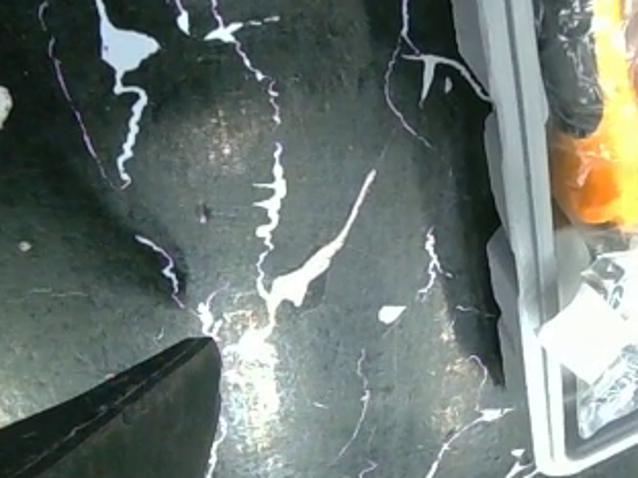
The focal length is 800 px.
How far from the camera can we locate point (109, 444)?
105 mm

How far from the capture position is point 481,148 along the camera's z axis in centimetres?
15.9

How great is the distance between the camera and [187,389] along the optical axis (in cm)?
13.5

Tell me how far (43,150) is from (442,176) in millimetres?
73

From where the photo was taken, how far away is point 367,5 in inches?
5.26

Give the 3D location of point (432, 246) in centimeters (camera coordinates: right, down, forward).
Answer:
(2.5, 0.2, 17.1)

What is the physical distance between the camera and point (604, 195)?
0.139 meters

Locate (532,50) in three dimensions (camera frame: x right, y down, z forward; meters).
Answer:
(0.032, -0.029, 0.118)

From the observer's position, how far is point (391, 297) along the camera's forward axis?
17.6cm

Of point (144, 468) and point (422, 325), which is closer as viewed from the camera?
point (144, 468)

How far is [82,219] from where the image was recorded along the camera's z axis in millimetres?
142

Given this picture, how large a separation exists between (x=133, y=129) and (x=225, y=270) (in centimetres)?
3.5

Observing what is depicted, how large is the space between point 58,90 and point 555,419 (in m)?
0.124

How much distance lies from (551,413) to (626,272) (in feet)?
0.136

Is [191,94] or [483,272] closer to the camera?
[191,94]

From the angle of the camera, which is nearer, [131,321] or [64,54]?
[64,54]

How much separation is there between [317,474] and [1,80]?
126 mm

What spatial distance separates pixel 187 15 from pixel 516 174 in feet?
0.192

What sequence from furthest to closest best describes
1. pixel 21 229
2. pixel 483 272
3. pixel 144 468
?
pixel 483 272 → pixel 21 229 → pixel 144 468

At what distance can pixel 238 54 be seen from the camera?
0.132 m

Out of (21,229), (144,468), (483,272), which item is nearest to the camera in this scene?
(144,468)

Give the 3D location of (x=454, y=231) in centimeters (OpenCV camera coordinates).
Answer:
(3.0, -0.2, 17.0)

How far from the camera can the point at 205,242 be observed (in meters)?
0.152
